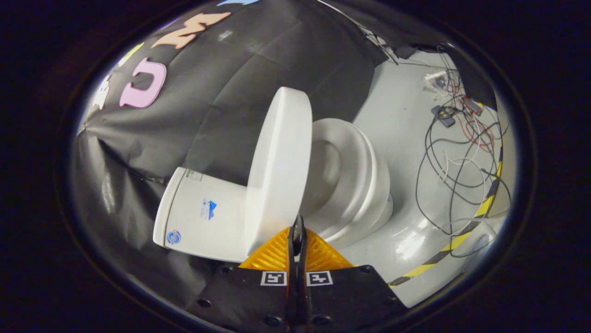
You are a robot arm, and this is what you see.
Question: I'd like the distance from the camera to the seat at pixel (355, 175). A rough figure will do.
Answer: About 21 centimeters.

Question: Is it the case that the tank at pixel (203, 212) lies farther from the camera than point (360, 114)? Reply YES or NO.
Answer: NO.

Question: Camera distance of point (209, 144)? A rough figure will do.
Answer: About 59 centimeters.

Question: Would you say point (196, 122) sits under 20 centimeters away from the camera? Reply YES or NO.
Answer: NO.

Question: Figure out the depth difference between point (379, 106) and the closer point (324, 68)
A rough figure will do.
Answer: About 9 centimeters.

